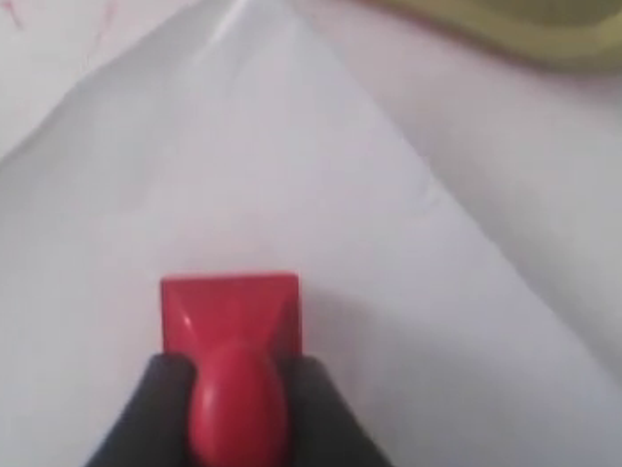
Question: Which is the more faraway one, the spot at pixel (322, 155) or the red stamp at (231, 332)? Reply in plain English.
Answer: Of the pair the spot at pixel (322, 155) and the red stamp at (231, 332), the one farther out is the spot at pixel (322, 155).

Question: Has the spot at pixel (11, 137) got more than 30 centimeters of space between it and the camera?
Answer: No

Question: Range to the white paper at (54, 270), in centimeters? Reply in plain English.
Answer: The white paper at (54, 270) sits 17.2 centimeters from the camera.

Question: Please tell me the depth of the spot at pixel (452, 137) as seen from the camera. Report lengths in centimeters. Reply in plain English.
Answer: The depth of the spot at pixel (452, 137) is 17.9 centimeters.

